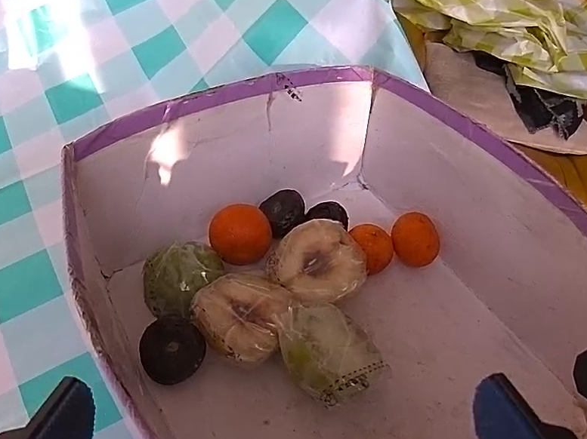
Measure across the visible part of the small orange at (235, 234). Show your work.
Real span ≈ 4.3 cm
Edges: (208, 234), (271, 234)
Span in the image = 271 - 208 = 63 px
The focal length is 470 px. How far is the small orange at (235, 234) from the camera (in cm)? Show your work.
Depth = focal length × real span / span in the image = 470 × 4.3 / 63 = 32.1 cm
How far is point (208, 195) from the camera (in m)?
0.340
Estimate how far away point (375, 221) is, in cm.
37.9
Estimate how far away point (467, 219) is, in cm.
31.8
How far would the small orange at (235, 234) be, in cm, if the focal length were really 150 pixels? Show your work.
Depth = focal length × real span / span in the image = 150 × 4.3 / 63 = 10.2 cm
